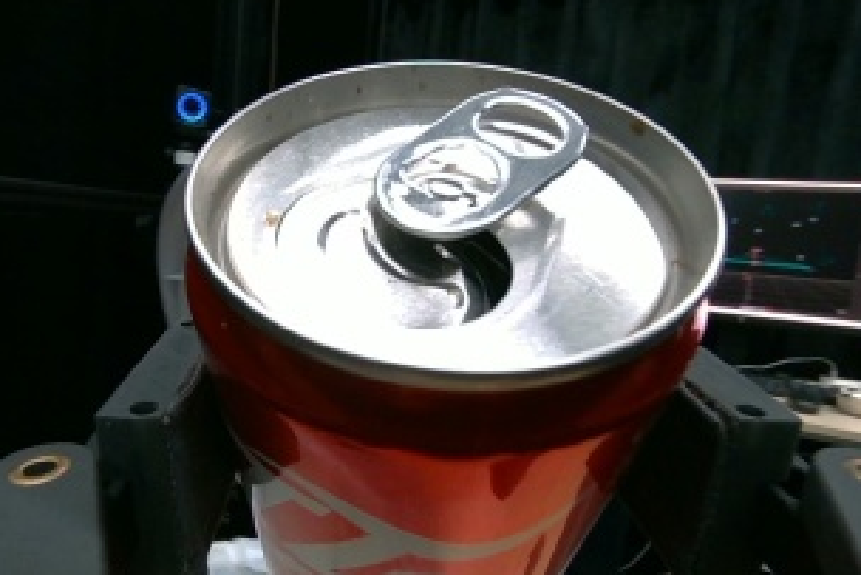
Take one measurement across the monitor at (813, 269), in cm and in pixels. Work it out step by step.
Actual size ~ 34.7 cm
Endpoints: (811, 324), (818, 183)
Size in the image = sqrt((818 - 811)**2 + (324 - 183)**2) = 141 px
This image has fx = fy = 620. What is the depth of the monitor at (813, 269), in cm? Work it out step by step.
Distance = focal length * actual size / size in the image = 620 * 34.7 / 141 = 152.6 cm
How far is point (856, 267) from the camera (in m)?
1.47
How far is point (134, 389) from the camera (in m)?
0.08
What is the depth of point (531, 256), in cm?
7.7
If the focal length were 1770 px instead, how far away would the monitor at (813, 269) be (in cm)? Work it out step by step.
Distance = focal length * actual size / size in the image = 1770 * 34.7 / 141 = 435.6 cm
